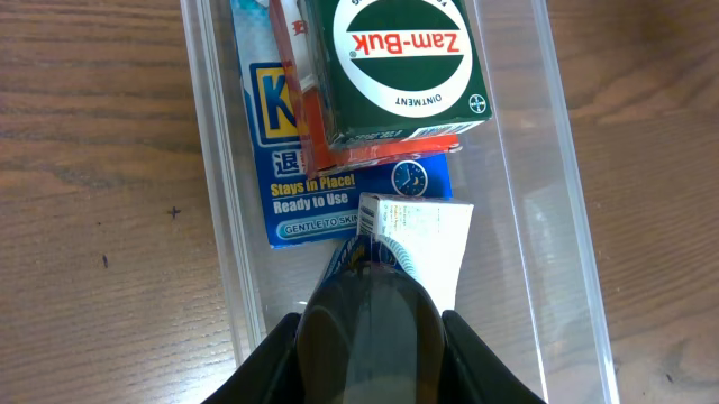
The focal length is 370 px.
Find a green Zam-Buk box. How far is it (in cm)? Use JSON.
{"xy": [398, 69], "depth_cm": 13.1}
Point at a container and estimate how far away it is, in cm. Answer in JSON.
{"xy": [530, 308], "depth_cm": 24.8}
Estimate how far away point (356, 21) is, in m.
0.13
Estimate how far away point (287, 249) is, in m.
0.20
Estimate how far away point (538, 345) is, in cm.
24.8
